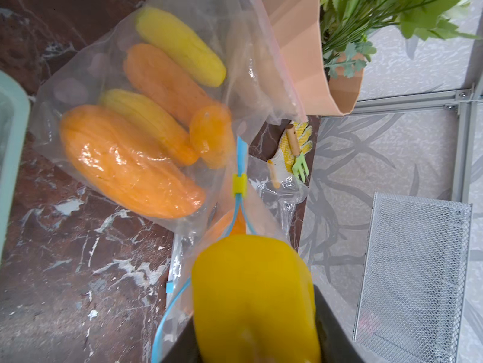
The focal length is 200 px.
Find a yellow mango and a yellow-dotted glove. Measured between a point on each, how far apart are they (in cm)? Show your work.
Yellow mango: at (161, 28), depth ≈ 22.9 cm
Yellow-dotted glove: at (283, 158), depth ≈ 51.4 cm
Offset in the image plane ≈ 19.8 cm
Depth offset = 51.4 − 22.9 = 28.5 cm
Distance = √(offset in the image plane² + depth offset²) = √(19.8² + 28.5²) = 34.7 cm
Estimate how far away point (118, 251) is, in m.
0.254
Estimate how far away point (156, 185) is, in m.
0.220
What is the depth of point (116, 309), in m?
0.259
